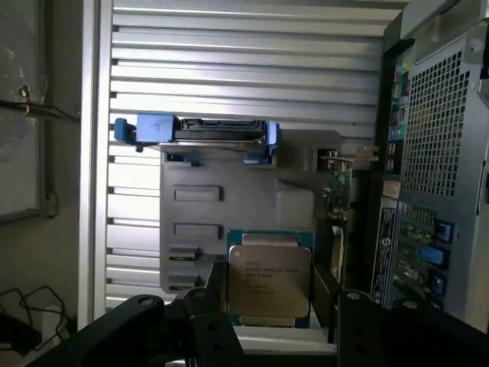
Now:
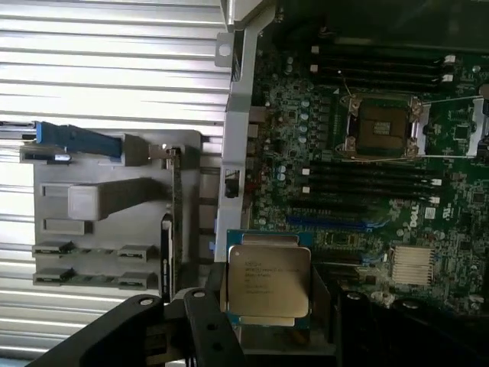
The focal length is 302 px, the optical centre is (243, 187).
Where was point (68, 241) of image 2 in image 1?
[195, 247]
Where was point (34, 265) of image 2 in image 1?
[156, 272]
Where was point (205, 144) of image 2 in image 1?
[343, 145]
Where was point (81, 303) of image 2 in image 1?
hidden
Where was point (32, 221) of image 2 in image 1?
[156, 226]
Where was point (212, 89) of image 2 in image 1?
[354, 87]
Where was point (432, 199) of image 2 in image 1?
out of view
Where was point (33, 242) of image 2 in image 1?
[156, 248]
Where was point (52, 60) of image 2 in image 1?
[182, 56]
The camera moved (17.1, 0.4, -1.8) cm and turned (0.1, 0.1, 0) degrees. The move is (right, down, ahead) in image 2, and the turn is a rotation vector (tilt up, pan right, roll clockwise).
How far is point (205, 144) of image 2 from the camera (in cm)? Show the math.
Match in image 1: (343, 145)
Lens distortion: small
Corrected for the turn = (343, 145) rotated by (-0.1, -0.1, 0) degrees = (342, 146)
Disparity in x = 342 - 205 = 137 px
Pixels from centre = 342 - 243 = 99 px
Depth = (focal length * move right - pixels from centre * move ahead) / disparity = (302 * 17.1 - 99 * (-1.8)) / 137 = (5164.2 - (-178.2)) / 137 = 5342.4 / 137 = 39.0 cm
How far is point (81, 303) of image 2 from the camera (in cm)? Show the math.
Match in image 1: hidden, so can't triangulate
Depth by eye ~ 39.8 cm
